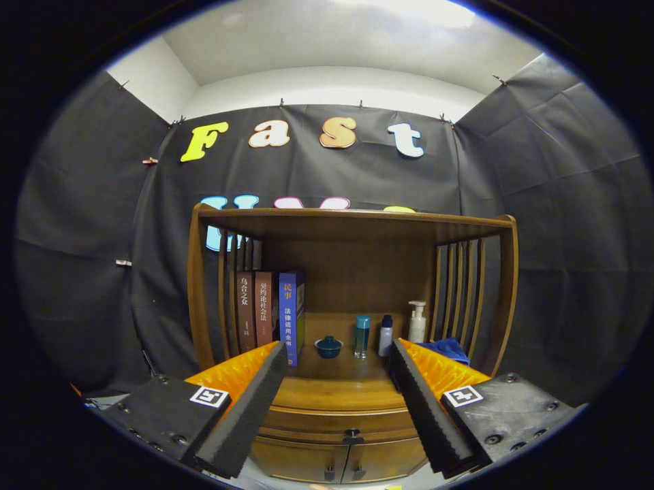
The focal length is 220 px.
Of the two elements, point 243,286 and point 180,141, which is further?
point 180,141

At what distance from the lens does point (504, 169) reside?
834 mm

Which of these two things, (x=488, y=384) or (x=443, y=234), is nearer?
(x=488, y=384)

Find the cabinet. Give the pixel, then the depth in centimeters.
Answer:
(348, 407), 31.1 centimeters

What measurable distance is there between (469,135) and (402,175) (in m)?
0.673

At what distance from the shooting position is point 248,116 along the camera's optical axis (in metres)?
1.231

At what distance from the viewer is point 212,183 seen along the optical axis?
1143mm

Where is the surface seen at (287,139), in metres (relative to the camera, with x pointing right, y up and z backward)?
(-0.245, 0.730, -1.200)

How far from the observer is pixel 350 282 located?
0.675 metres

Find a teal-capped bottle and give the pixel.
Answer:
(362, 335)

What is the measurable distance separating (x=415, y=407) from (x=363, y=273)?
61.1cm

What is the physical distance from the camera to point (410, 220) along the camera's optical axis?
34.1 centimetres

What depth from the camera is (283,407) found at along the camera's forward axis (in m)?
0.300

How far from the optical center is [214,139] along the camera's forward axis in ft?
3.884

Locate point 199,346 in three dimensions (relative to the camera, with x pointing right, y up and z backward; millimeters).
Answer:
(-229, -199, -307)

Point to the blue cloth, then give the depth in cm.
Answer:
(449,349), 41.5 cm

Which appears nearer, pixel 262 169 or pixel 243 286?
pixel 243 286

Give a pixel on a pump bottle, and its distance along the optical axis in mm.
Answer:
(417, 322), 550 mm

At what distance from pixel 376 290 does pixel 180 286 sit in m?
1.044

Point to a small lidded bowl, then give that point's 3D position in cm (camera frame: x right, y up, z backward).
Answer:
(329,346), at (0.3, -31.0, -54.1)

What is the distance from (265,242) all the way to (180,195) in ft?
2.821

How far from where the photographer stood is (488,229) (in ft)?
1.153
